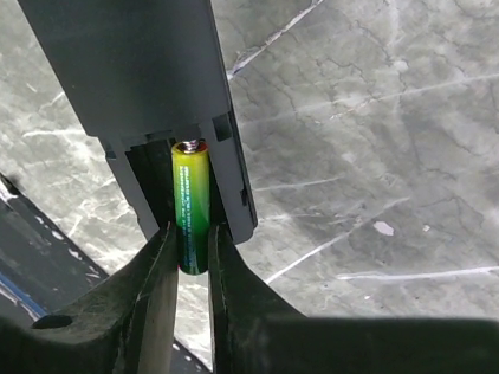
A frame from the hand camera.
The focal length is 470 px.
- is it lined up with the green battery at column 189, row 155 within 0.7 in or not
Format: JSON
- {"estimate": false}
